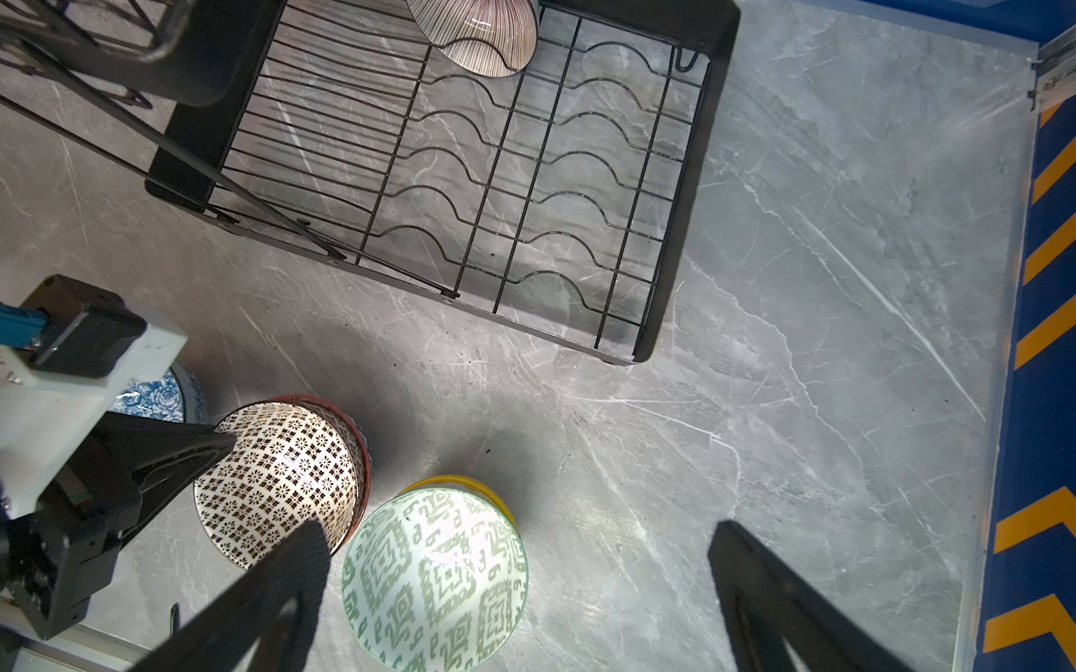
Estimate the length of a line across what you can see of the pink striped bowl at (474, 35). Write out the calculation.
Actual size ≈ 10.0 cm
Edge pixels: (428, 39), (537, 39)
Size in the image = 537 - 428 = 109 px
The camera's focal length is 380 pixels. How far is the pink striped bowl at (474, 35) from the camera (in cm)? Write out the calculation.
Depth = focal length · actual size / size in the image = 380 · 10.0 / 109 = 34.9 cm
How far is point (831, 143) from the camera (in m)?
0.354
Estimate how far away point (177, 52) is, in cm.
10.1
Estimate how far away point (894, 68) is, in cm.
36.1
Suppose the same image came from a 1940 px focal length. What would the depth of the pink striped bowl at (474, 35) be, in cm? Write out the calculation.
Depth = focal length · actual size / size in the image = 1940 · 10.0 / 109 = 178.0 cm
